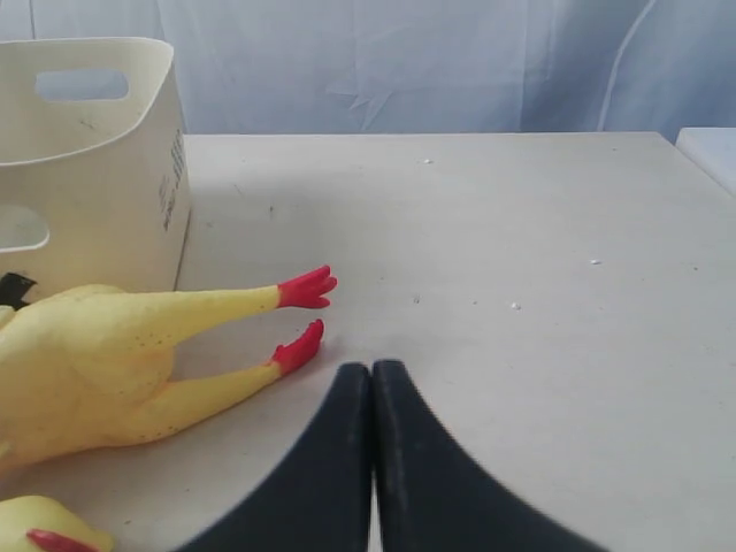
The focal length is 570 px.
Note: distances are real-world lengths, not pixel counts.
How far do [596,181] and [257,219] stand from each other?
0.340 metres

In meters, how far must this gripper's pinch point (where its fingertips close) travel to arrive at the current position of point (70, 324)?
0.207

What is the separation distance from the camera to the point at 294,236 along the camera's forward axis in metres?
0.494

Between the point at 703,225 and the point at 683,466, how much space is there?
0.890 feet

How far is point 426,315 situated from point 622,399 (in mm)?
135

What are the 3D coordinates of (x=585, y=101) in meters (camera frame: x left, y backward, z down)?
(-0.302, -0.787, -0.207)

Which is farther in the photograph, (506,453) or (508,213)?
(508,213)

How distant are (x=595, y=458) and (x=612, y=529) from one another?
0.040 m

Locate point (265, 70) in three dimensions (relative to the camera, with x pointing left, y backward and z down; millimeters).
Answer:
(135, -757, -241)

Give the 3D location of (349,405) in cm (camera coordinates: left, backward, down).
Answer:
(0.3, -9.6, 2.6)

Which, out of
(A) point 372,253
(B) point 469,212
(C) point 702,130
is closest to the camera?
(A) point 372,253

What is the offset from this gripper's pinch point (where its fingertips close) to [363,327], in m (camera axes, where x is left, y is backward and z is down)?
(0.003, -0.278, 0.019)

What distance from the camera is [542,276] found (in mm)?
446

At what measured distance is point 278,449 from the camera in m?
0.316

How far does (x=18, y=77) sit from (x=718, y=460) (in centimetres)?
57.5

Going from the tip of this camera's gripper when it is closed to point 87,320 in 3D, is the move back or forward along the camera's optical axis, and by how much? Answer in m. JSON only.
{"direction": "forward", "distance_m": 0.154}

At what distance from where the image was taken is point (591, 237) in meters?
0.492

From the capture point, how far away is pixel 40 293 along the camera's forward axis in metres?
0.336

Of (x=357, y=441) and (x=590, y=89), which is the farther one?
(x=590, y=89)

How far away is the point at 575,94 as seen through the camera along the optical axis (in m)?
0.781

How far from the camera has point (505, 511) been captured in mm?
66

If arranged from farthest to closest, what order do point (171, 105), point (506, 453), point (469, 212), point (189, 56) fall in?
1. point (189, 56)
2. point (469, 212)
3. point (171, 105)
4. point (506, 453)

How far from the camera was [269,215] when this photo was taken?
52.3 centimetres

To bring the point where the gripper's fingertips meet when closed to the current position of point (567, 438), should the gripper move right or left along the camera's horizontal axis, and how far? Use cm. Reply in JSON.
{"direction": "right", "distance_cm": 11.2}

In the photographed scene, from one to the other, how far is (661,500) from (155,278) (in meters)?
0.326

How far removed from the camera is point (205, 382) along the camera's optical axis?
1.068 ft

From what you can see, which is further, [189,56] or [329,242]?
[189,56]
